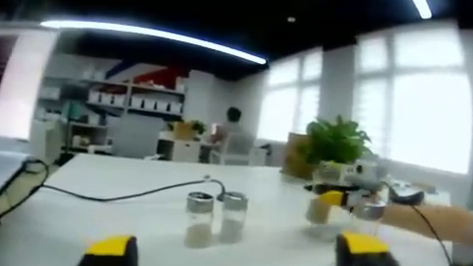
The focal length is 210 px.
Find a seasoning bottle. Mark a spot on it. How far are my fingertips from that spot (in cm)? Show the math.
Where the fingertips would meet: at (233, 226), depth: about 12.4 cm
Seasoning bottle: at (200, 203), depth: about 31.3 cm
Forward = object depth - fingertip depth = 31.3 - 12.4 = 18.9 cm
Right of the fingertips: about -5.7 cm
Down from the fingertips: about 3.8 cm
Total distance = sqrt(forward^2 + right^2 + down^2) = sqrt(18.9^2 + (-5.7)^2 + 3.8^2) = 20.1 cm
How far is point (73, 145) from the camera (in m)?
3.779
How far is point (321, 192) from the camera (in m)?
0.402
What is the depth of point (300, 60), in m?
3.581
